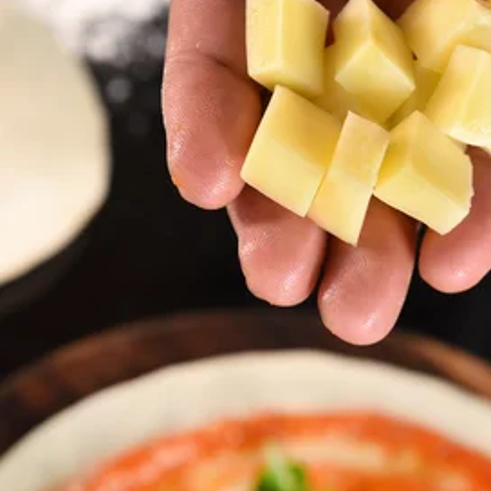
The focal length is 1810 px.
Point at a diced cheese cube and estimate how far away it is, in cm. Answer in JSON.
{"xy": [351, 179], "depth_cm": 43.1}
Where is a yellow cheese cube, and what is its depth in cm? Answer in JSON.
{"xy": [372, 56], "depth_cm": 44.3}
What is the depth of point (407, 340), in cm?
57.3
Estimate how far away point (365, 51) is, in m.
0.441
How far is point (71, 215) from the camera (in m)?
0.572
